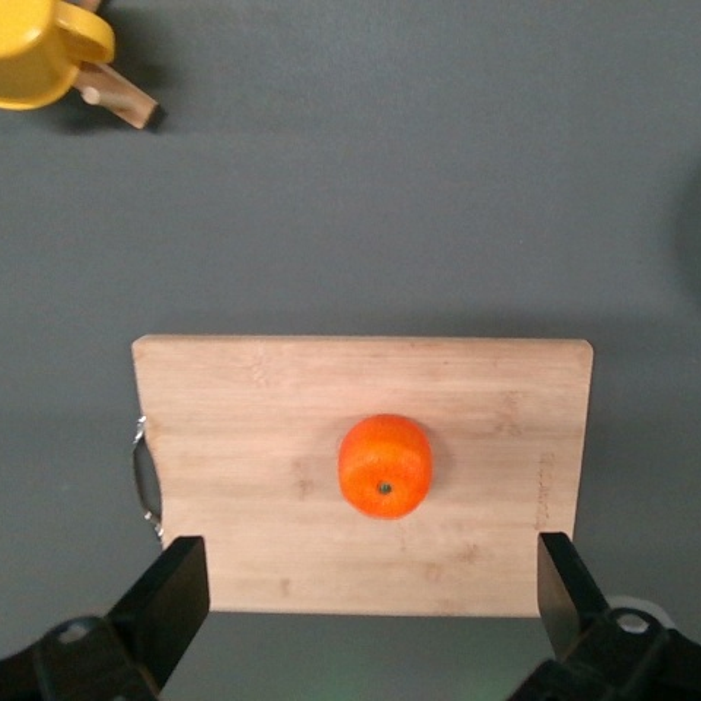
<question>Suppose the cutting board seen at [249, 415] gets the label 'smaller item' and the orange seen at [384, 456] gets 'larger item'. Is that labeling mistaken?
A: no
B: yes</question>
<answer>B</answer>
<question>Which would need the smaller protective sleeve, the cutting board seen at [249, 415] or the orange seen at [384, 456]?
A: the cutting board
B: the orange</question>
<answer>B</answer>
<question>To pan the camera from the yellow cup toward the orange seen at [384, 456], which way should it not turn, left or right?
A: right
B: left</question>
<answer>B</answer>
<question>For a person standing opposite the camera and facing it, which side of the yellow cup is the orange seen at [384, 456] on from their point of view, left or right?
A: left
B: right</question>
<answer>A</answer>
<question>If pixel rows were numbered from the bottom of the photo upward, which of the orange seen at [384, 456] or the yellow cup would sit on a lower-numbered row?
A: the yellow cup
B: the orange</question>
<answer>B</answer>
